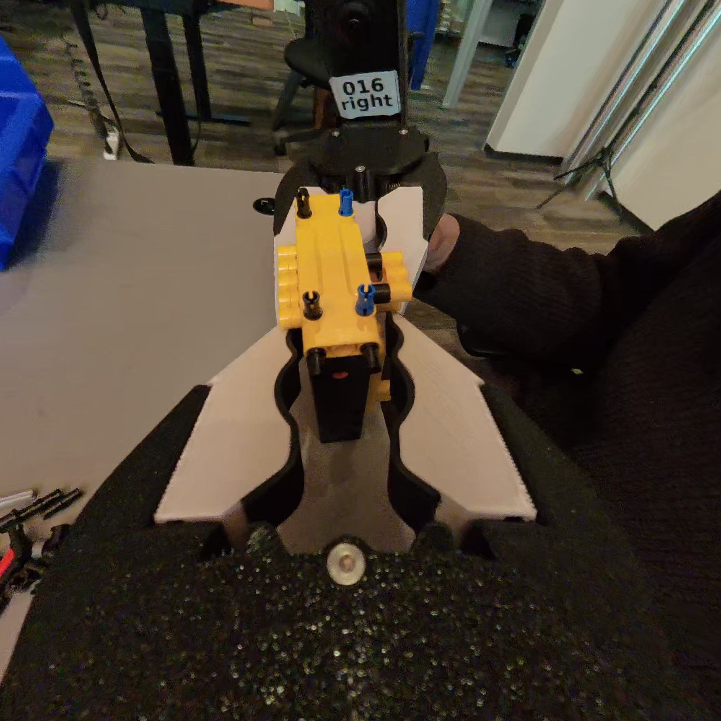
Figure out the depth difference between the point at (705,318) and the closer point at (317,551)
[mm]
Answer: It's 55 millimeters deeper.
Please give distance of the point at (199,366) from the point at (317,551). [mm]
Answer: I'd say 134 millimeters.
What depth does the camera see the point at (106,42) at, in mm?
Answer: I'd say 2600 millimeters.
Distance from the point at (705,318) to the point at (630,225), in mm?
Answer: 2734 millimeters or so.
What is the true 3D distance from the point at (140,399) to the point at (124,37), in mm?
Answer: Looks like 4245 millimeters.
